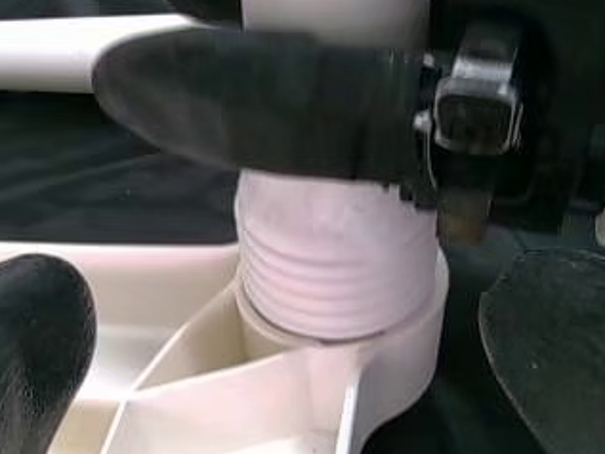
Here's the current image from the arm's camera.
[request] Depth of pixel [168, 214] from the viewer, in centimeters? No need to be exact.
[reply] 29 cm.
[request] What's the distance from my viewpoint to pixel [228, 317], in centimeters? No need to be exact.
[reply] 22 cm.
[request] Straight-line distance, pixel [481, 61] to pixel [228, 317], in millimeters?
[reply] 115 mm.
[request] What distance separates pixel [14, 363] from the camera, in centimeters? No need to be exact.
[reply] 7 cm.
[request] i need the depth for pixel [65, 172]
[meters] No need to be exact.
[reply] 0.31 m.
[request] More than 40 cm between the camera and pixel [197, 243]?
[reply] No.
